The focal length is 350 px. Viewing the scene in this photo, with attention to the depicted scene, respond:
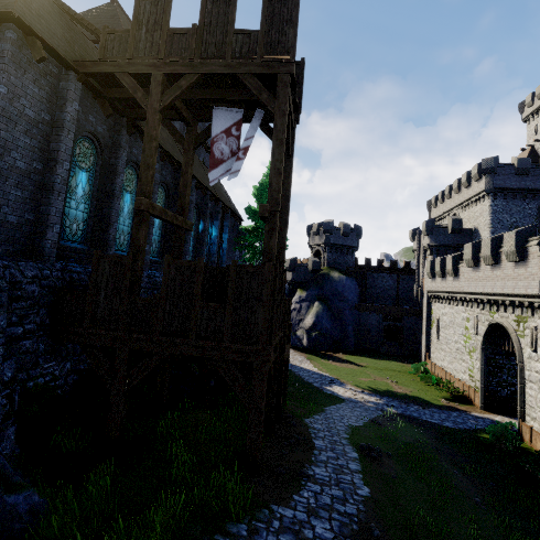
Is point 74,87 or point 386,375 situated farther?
point 386,375

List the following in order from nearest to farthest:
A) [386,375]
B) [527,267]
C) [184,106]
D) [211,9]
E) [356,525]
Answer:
[356,525], [211,9], [184,106], [527,267], [386,375]

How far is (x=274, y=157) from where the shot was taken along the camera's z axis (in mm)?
9577

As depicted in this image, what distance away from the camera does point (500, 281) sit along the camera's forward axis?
23265 millimetres

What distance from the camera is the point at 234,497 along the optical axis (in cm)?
795

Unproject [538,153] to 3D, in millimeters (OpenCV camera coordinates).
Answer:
(39133, -17084, 49678)

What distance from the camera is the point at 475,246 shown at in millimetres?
26646

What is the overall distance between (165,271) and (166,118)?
6.90m

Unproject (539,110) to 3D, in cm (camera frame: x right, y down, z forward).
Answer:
(3915, -2325, 4896)

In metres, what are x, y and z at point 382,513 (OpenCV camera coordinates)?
(2.73, 5.82, 9.02)

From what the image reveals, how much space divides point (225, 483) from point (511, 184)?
141ft

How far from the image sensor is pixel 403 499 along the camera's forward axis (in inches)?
426

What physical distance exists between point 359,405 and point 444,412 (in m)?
5.85

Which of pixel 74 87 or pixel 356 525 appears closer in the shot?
pixel 356 525

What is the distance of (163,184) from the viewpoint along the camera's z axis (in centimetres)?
1814

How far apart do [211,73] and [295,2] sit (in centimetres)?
320

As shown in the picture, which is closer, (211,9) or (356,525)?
(356,525)

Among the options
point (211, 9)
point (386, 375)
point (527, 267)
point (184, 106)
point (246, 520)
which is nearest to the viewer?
point (246, 520)

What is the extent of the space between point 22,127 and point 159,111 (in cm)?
364

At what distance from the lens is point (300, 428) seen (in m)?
14.1

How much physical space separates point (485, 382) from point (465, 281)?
7709 mm

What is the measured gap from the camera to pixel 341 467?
10.9 m

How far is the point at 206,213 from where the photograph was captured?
79.5 feet
